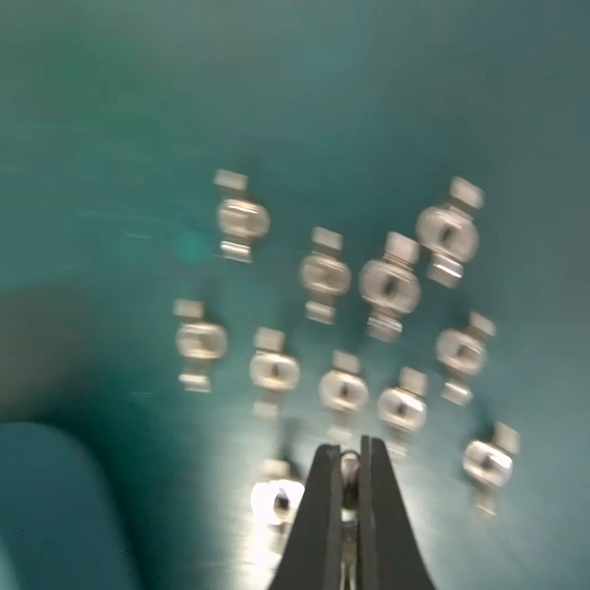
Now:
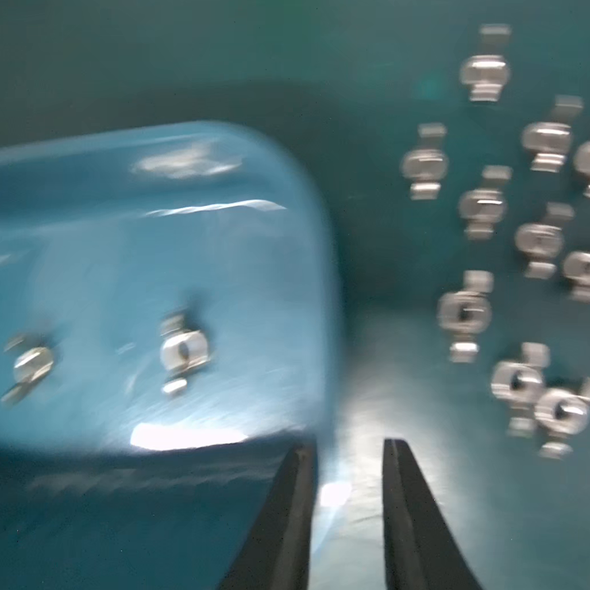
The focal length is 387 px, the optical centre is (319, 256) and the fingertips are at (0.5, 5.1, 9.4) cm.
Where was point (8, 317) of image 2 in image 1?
out of view
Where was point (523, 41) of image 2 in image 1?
[274, 172]
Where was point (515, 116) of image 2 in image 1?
[286, 254]
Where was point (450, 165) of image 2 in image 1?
[228, 331]
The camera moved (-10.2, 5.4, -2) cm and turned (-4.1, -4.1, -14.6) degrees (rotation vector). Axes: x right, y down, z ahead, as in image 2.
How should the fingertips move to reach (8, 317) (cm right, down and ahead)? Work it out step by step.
In image 1: out of view, so can't triangulate
Depth by eye: about 22.0 cm
Right of the camera: about -17.7 cm
Down from the camera: about 3.3 cm
From the fingertips = (right, down, depth) - fingertips = (-17.7, 3.3, 22.0) - (0.5, 5.1, 9.4) = (-18.2, -1.8, 12.6) cm
Between the fingers? no
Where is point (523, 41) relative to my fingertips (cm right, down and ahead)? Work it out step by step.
In image 1: (274, 172)
Lens distortion: small
Corrected for the turn = (274, 172) rotated by (4.1, 4.1, 14.6) degrees = (327, 138)
Parallax in x = 327 - 523 = -196 px
Pixels from centre = 327 - 319 = 8 px
Depth = (focal length * move right - pixels from centre * move ahead) / parallax = (387 * (-10.2) - 8 * (-2)) / (-196) = (-3947.4 - (-16)) / (-196) = -3931.4 / (-196) = 20.1 cm
Right of the camera: about 10.6 cm
Down from the camera: about -10.4 cm
From the fingertips = (right, down, depth) - fingertips = (10.6, -10.4, 20.1) - (0.5, 5.1, 9.4) = (10.1, -15.5, 10.7) cm
Between the fingers? no
